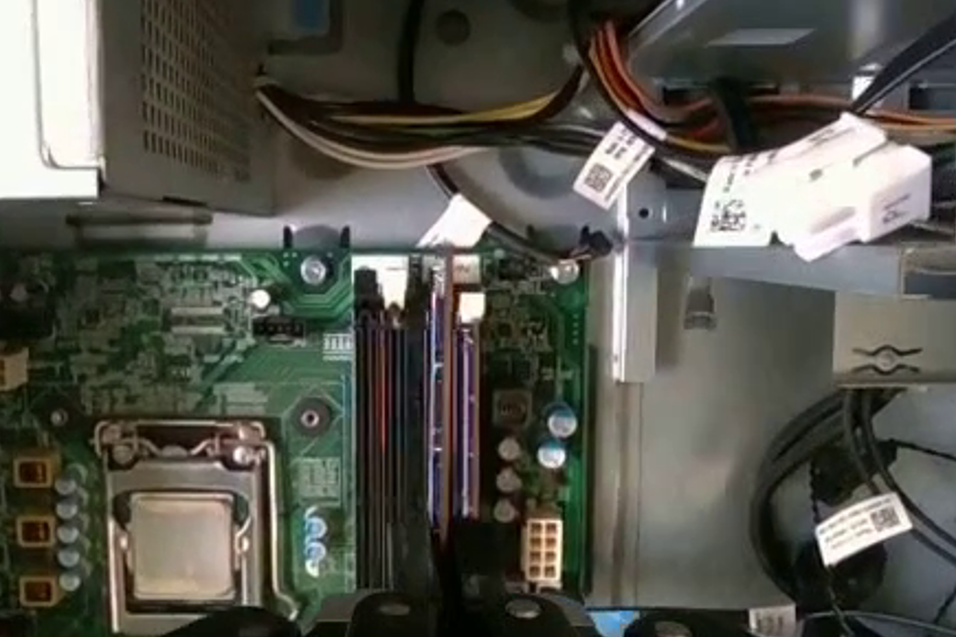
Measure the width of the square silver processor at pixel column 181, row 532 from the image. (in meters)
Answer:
0.032 m
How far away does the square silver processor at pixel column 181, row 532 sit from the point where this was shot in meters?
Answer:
0.256 m
